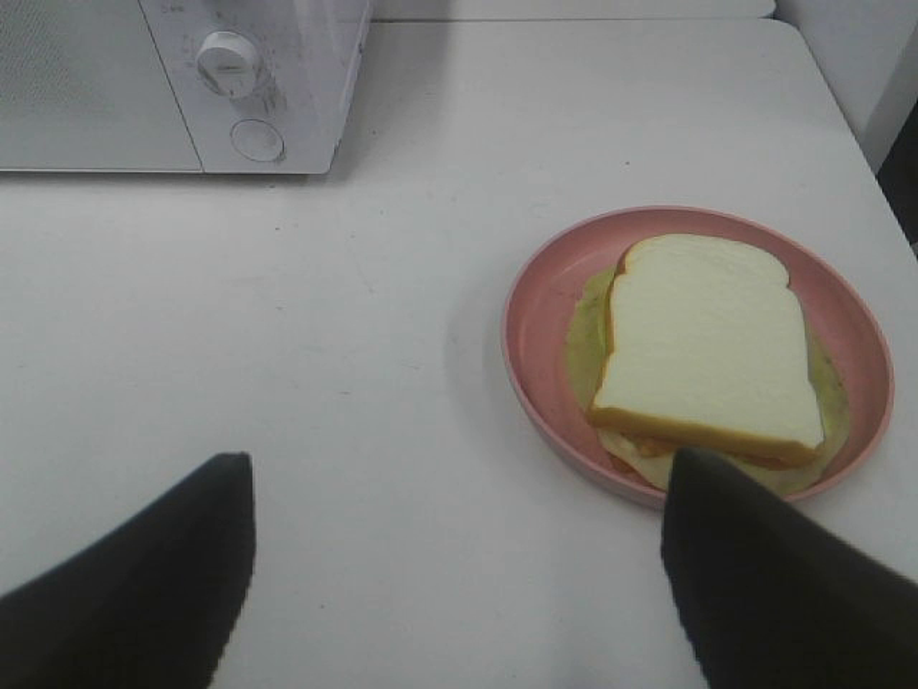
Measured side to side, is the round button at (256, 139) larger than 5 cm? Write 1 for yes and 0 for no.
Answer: 0
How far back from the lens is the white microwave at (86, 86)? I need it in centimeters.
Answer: 47.2 cm
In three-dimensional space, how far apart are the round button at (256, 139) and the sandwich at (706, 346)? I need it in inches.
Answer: 12.9 in
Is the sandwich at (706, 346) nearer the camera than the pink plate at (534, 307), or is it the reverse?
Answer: the sandwich
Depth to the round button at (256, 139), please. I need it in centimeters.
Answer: 49.9 cm
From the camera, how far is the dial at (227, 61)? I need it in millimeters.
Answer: 435 mm
